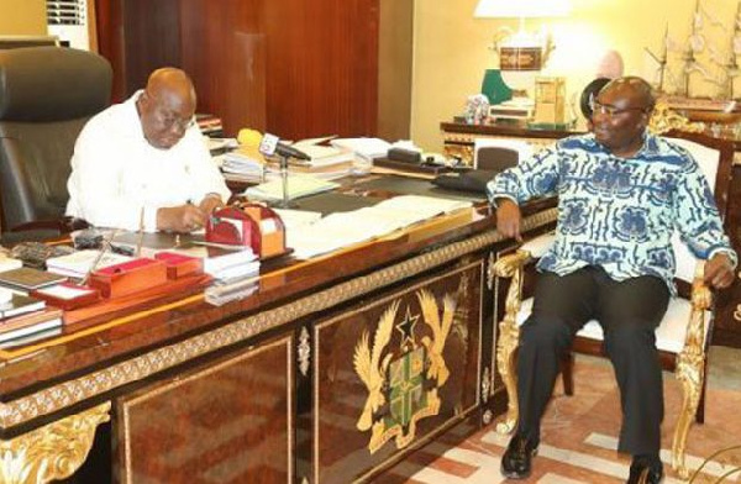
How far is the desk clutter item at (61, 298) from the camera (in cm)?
159.3
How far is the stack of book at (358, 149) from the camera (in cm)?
321.1
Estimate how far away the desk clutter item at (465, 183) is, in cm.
278.3
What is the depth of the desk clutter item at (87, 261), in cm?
175.0
